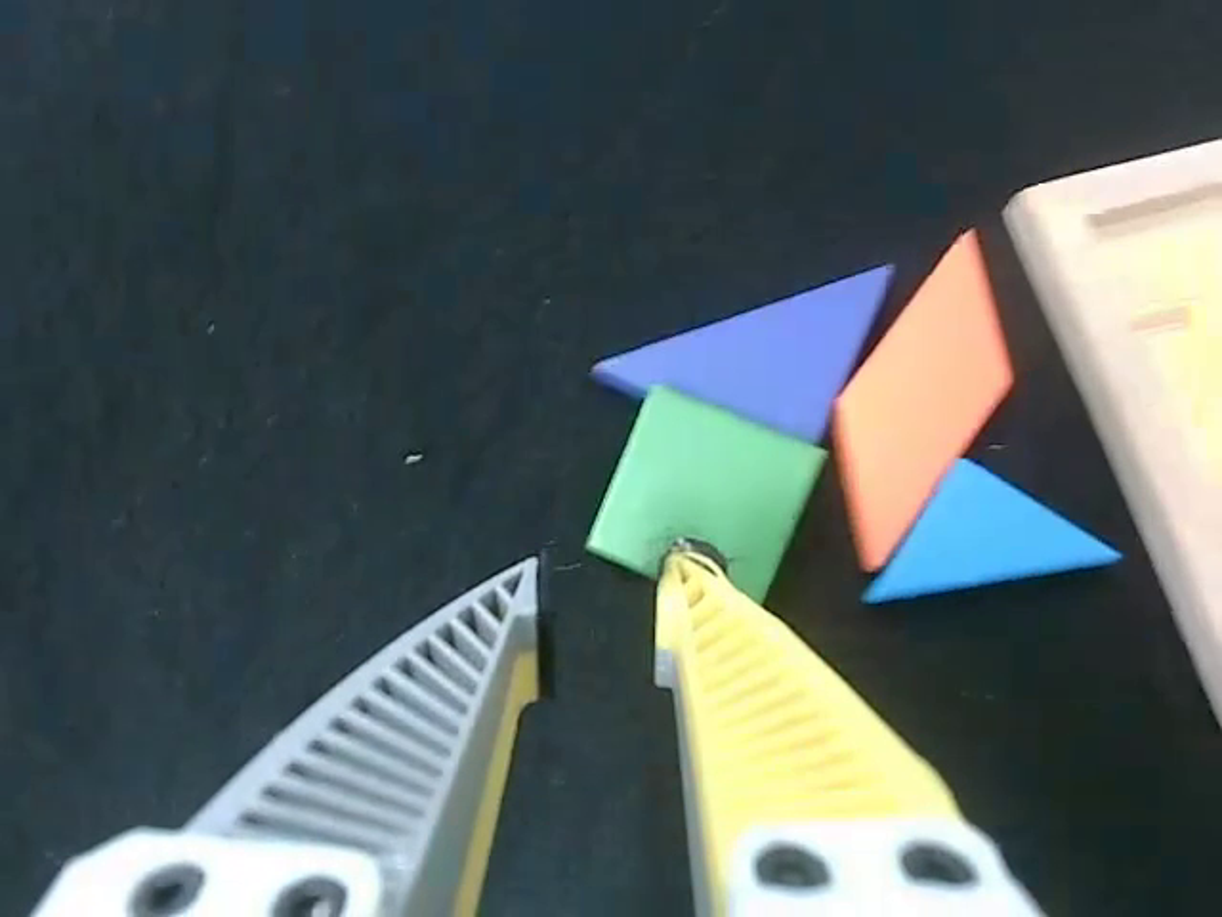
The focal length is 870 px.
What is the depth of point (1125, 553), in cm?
16.5
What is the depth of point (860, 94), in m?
0.196
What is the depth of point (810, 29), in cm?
20.1
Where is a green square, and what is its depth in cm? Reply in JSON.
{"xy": [709, 493], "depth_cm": 15.9}
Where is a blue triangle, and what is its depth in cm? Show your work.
Pixel: (974, 541)
Edge pixels: (973, 463), (993, 581)
Size in the image = √((993 - 973)² + (581 - 463)²) = 120 px
True size ≈ 2.2 cm
Depth = focal length · true size / size in the image = 870 · 2.2 / 120 = 16.0 cm
